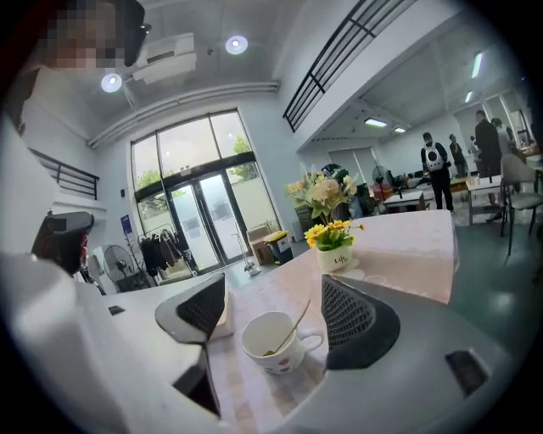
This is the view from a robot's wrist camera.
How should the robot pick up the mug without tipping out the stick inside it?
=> Grip it gently by the rim or handle and keep it upright while lifting.
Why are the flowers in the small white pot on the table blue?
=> They aren't blue; they're yellow.
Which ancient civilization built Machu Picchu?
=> The Inca
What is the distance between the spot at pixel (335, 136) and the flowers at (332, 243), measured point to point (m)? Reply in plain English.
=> distance from the spot at pixel (335, 136) to the flowers at (332, 243) is roughly 4.60m
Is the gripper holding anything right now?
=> No, its jaws are open around a mug.
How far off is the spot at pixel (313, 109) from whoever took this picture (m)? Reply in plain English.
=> The spot at pixel (313, 109) appears at a camera distance of 2.24m.
